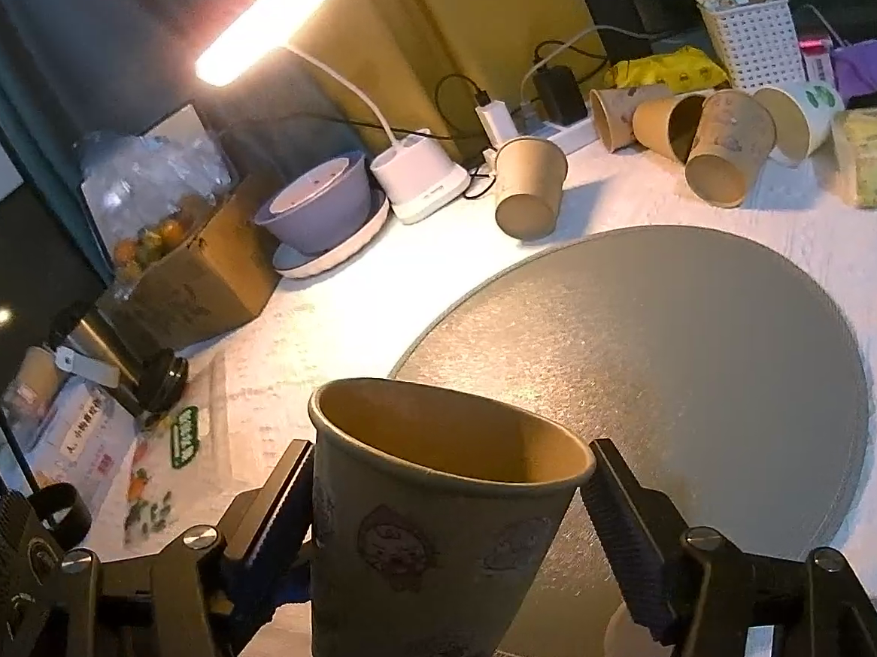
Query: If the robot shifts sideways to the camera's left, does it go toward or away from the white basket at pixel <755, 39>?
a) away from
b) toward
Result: a
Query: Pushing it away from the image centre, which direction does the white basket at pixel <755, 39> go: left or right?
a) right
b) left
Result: a
